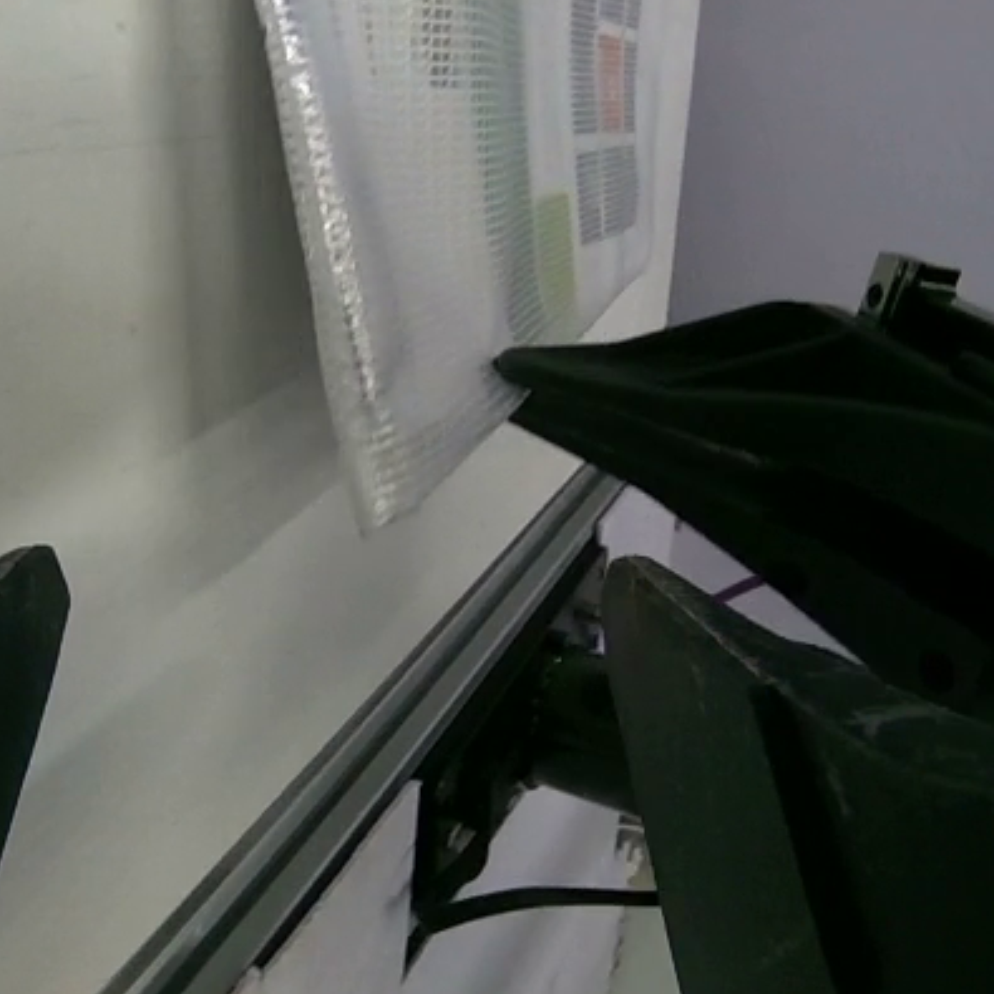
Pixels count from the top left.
- the pouch at (434, 152) left or right of hand: Right.
- approach-axis distance from the jaw tips to the pouch at (434, 152): 13.3 cm.
